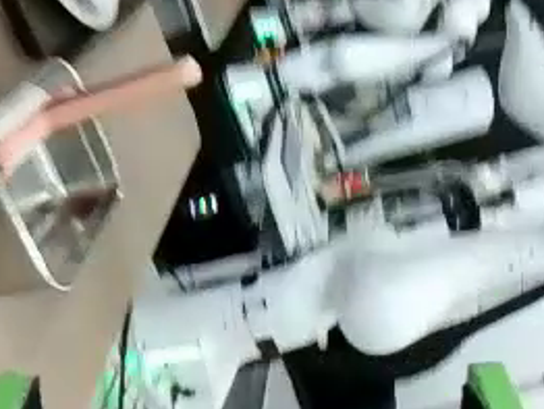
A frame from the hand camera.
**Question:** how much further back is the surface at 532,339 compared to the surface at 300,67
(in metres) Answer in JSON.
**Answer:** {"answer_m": 1.21}

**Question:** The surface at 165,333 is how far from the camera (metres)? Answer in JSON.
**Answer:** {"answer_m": 1.02}

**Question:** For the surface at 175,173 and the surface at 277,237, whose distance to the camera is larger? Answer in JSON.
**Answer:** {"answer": "surface at 277,237"}

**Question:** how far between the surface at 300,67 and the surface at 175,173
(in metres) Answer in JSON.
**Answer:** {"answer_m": 1.27}

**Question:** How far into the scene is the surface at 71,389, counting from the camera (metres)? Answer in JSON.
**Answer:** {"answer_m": 0.55}

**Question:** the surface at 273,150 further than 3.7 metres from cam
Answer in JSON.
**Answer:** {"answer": false}

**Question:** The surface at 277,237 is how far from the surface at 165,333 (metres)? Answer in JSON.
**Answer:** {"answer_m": 1.16}

